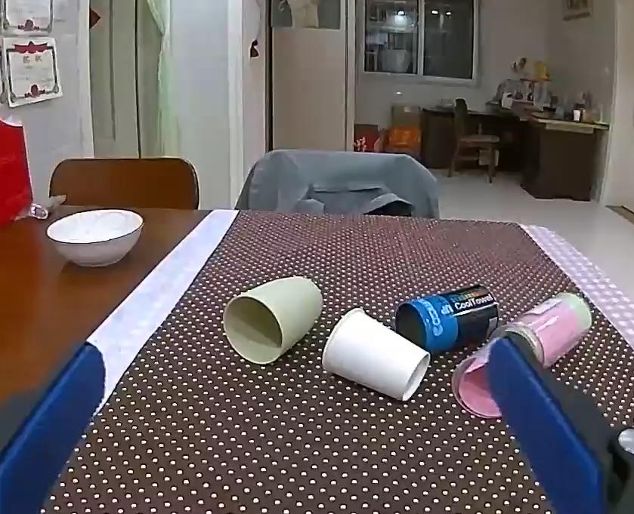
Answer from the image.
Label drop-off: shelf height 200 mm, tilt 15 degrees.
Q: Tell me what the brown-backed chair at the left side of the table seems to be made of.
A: It seems to be made of wood.
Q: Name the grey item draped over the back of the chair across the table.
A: A piece of clothing
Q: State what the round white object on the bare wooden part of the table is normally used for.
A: It is normally used for holding food such as rice or soup.
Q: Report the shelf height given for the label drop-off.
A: 200 mm
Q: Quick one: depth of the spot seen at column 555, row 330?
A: 44.5 centimeters
